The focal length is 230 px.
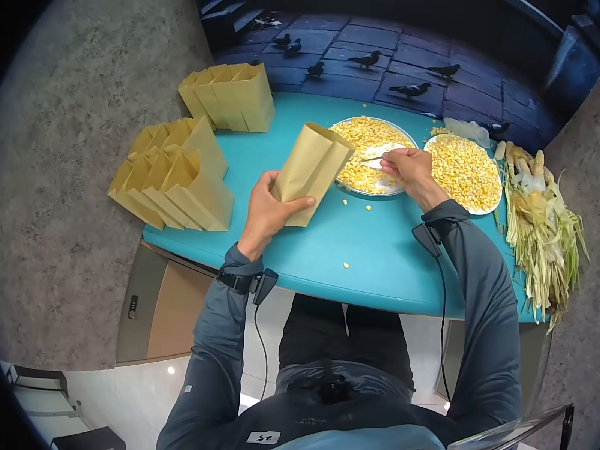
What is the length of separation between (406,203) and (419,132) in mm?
250

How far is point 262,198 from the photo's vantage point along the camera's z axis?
39.3 centimetres

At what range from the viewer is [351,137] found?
0.533 metres

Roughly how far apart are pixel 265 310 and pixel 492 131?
3.994ft

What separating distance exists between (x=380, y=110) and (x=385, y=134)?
138 mm

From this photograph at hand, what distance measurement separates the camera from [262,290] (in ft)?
1.337

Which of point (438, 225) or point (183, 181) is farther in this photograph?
point (183, 181)

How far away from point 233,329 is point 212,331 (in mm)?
40

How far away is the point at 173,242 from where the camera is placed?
0.533 m

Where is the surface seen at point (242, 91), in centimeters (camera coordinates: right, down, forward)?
(-14.5, -31.7, 47.5)

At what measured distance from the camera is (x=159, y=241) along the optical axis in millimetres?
533

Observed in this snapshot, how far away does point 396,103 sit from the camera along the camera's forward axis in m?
0.582

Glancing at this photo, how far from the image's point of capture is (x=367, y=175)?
1.658 ft

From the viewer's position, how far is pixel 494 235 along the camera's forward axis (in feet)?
1.363

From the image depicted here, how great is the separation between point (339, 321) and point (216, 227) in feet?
1.392

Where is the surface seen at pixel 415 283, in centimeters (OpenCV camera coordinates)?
(23.1, 12.0, 41.3)

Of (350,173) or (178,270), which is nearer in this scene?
(350,173)

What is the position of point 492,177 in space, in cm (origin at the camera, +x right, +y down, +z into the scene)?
(48.5, -12.5, 42.5)

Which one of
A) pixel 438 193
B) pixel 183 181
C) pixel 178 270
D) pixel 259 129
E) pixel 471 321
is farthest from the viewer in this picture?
pixel 178 270

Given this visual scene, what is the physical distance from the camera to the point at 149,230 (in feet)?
1.735

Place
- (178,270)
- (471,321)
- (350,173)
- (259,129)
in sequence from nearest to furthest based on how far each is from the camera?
1. (471,321)
2. (350,173)
3. (259,129)
4. (178,270)

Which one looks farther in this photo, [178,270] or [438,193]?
[178,270]

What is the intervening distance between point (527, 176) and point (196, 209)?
82.9 centimetres
